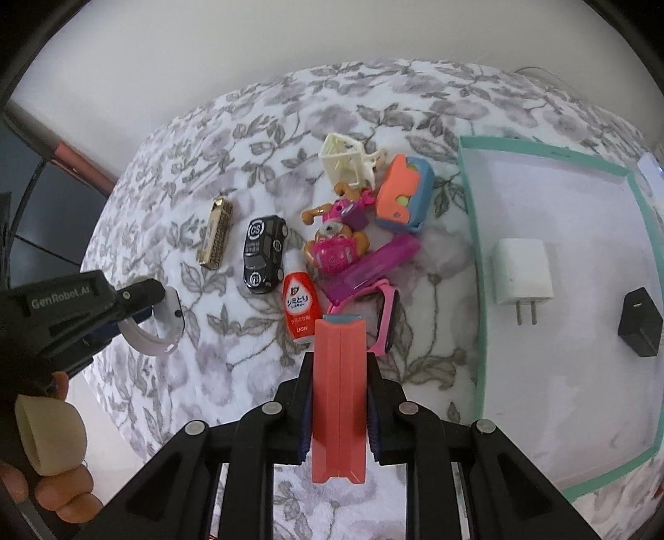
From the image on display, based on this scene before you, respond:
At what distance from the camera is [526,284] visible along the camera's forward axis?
13.3 centimetres

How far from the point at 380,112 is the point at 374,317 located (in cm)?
24.0

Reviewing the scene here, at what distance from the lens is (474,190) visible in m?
0.187

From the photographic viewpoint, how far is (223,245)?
25.7 cm

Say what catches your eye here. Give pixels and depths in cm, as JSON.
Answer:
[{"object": "gold harmonica", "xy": [214, 237], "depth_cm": 24.3}, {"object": "coral-red ridged bar", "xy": [340, 399], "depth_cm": 9.2}]

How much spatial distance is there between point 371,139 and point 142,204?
1.443 ft

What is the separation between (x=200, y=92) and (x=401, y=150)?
58.1 centimetres

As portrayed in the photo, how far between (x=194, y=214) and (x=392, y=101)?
0.295 meters

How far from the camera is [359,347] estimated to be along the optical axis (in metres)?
0.099

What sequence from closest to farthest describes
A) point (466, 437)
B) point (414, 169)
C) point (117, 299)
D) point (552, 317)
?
point (466, 437), point (117, 299), point (552, 317), point (414, 169)

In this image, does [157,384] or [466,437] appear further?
[157,384]

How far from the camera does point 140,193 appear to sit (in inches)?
15.69

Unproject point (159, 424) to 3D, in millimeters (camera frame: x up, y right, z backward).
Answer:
(-160, -215, -226)

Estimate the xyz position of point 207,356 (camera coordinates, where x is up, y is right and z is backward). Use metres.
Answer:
(-0.064, -0.128, -0.226)

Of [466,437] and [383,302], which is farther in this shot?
[383,302]

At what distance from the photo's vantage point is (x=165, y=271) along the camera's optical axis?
28.2 cm

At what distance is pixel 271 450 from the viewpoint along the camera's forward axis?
6.5cm

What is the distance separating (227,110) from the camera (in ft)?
1.221
